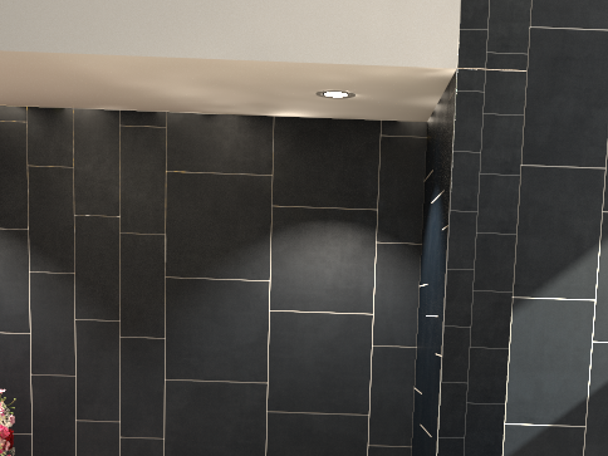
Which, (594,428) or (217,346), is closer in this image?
(594,428)

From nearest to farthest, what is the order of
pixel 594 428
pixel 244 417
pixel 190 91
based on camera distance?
pixel 594 428 < pixel 190 91 < pixel 244 417

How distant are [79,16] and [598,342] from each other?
261cm

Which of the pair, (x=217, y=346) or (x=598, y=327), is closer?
(x=598, y=327)

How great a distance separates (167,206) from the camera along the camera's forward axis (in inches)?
243

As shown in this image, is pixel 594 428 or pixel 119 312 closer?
pixel 594 428

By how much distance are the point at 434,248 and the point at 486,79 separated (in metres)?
0.89

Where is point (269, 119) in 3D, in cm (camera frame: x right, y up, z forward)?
(-18, 56, 621)

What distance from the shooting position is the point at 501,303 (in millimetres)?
4830

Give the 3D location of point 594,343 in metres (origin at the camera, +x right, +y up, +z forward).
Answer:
(1.29, -0.50, 4.81)

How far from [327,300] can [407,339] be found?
0.50 meters

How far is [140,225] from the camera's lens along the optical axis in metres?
6.18

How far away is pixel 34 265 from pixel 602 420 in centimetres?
321

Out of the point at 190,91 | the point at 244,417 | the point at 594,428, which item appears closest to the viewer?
the point at 594,428

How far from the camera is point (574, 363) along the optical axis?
4.81 meters

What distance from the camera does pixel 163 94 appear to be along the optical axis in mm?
5757

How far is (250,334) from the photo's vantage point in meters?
6.12

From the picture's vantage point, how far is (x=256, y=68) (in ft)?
16.6

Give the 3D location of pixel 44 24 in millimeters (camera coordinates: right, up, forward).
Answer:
(-1082, 814, 4947)

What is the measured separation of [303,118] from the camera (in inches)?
244

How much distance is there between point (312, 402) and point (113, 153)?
1719mm

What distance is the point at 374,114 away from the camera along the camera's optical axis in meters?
6.06

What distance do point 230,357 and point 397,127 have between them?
5.05 feet
